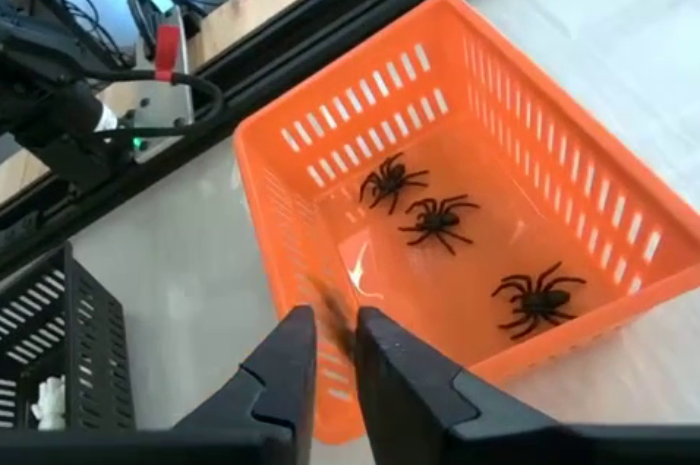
Along the tool axis, the blurred black spider sits beyond the tool tip by 7 centimetres.
Your fingertips get to the orange tray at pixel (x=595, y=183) if you move the hand 8 centimetres right, 3 centimetres up and 5 centimetres forward.
